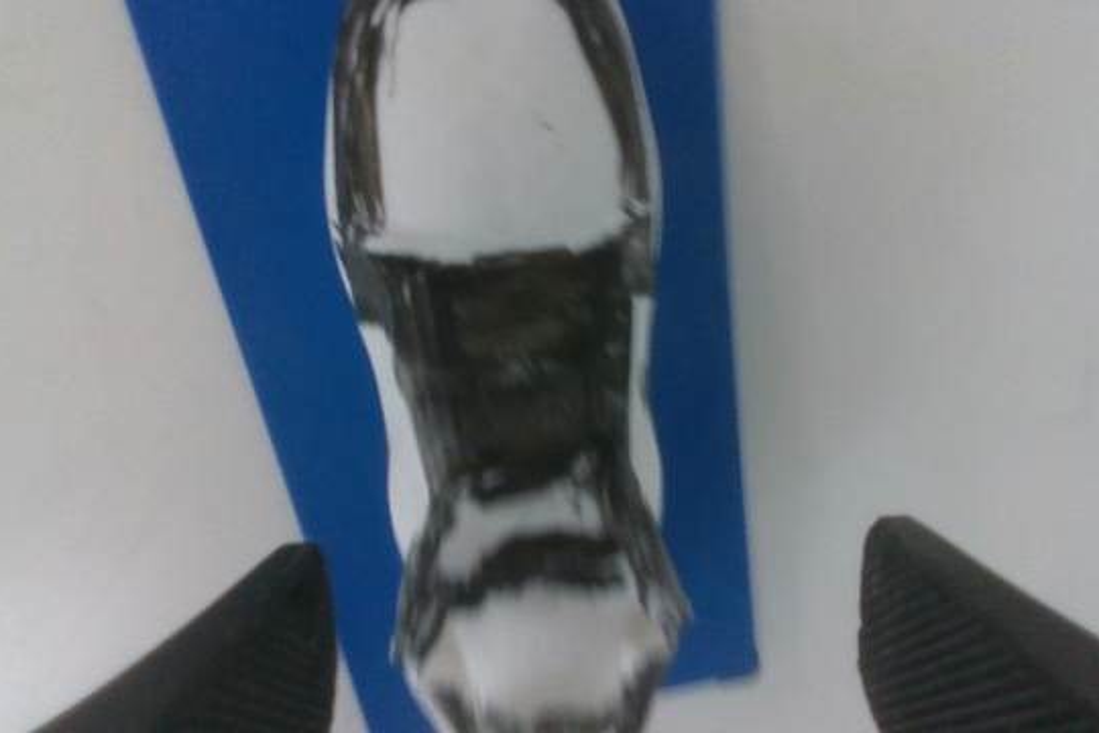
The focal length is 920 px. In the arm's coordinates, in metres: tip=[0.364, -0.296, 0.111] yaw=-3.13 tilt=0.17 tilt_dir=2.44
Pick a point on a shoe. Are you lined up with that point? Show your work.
Shoe: pixel (509, 367)
Spot straight below the gripper: (606, 542)
Gap right in the picture ≈ -0.011 m
Gap up in the picture ≈ 0.023 m
Picture right, in the arm's axes = (cos(yaw), sin(yaw)) = (cos(-3.13), sin(-3.13)) = (-1.000, -0.012)
Picture up, in the arm's axes = (-sin(yaw), cos(yaw)) = (0.012, -1.000)
Move = gap right · picture right + gap up · picture up = -0.011 · (-1.000, -0.012) + 0.023 · (0.012, -1.000) = (0.011, -0.023) m
Target = tip + move = (0.364, -0.296) + (0.011, -0.023) = (0.375, -0.319) m
Distance to move = √(0.011² + (-0.023)²) = 0.025 m
Lined up (within 0.02 m)? 0.025 ≥ 0.02, so no
